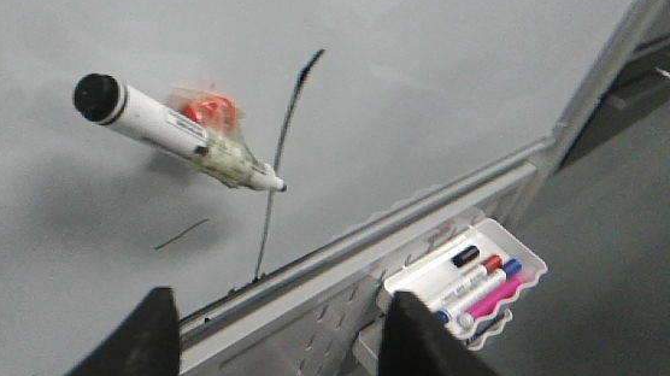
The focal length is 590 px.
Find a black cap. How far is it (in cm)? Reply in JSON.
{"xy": [95, 95], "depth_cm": 17.9}
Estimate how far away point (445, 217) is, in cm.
56.0
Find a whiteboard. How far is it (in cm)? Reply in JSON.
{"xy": [462, 13], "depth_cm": 34.2}
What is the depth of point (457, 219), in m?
0.602
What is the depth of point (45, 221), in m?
0.225
